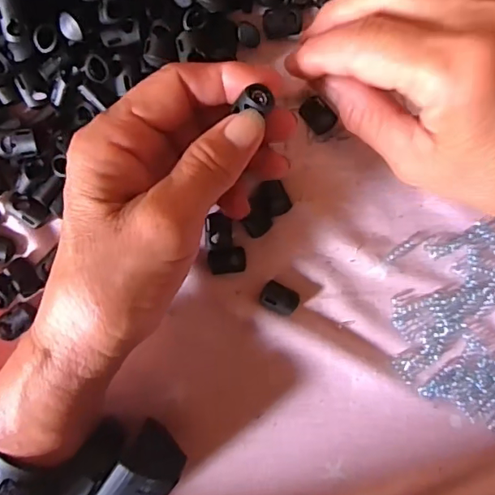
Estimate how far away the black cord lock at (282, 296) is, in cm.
27.3
